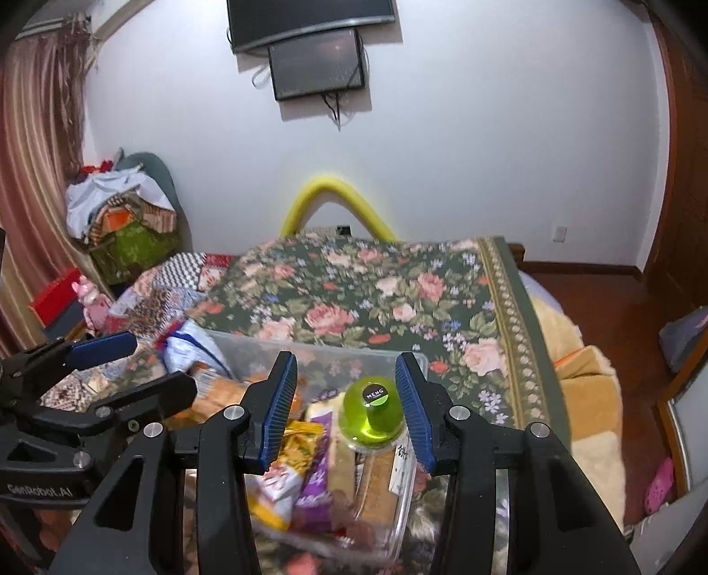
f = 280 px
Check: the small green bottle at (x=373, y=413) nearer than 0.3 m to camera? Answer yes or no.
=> Yes
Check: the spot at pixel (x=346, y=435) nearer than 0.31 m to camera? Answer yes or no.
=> Yes
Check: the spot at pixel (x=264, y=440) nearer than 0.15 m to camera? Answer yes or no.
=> Yes
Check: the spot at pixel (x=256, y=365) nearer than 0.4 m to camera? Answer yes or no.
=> Yes
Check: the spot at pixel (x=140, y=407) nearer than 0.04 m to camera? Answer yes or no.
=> No
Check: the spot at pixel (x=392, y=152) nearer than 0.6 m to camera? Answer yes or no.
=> No
